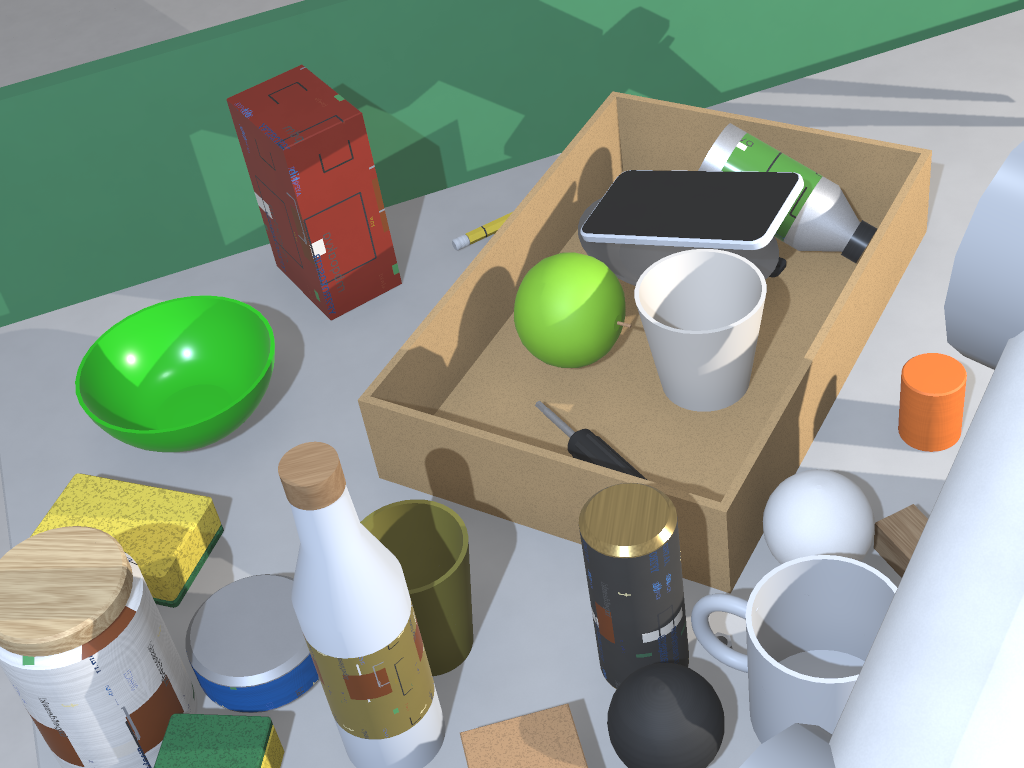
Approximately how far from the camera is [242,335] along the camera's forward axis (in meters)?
1.135

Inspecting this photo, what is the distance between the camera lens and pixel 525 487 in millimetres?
973

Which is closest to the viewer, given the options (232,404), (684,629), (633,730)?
(633,730)

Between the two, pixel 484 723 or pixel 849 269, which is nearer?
pixel 484 723

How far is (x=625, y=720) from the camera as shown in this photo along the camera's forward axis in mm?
821

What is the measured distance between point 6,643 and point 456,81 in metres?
0.672

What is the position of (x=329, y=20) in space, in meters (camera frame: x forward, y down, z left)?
(1.233, -0.293, 0.147)

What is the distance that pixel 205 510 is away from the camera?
1.006 metres

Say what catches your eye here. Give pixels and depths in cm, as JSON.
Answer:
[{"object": "ball", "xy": [666, 718], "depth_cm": 81.1}, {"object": "sponge", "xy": [144, 528], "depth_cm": 99.9}]

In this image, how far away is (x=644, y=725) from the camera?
813mm

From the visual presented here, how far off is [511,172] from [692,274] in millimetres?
287

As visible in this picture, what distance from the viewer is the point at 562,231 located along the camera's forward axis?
47.11 inches

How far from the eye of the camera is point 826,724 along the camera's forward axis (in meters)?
0.807

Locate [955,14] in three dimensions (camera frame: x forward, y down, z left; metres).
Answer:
(1.441, -0.348, -0.418)

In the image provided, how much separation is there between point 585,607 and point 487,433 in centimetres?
12.4

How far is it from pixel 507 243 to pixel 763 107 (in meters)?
0.323

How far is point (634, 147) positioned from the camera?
1247mm

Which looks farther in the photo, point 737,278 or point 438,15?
point 438,15
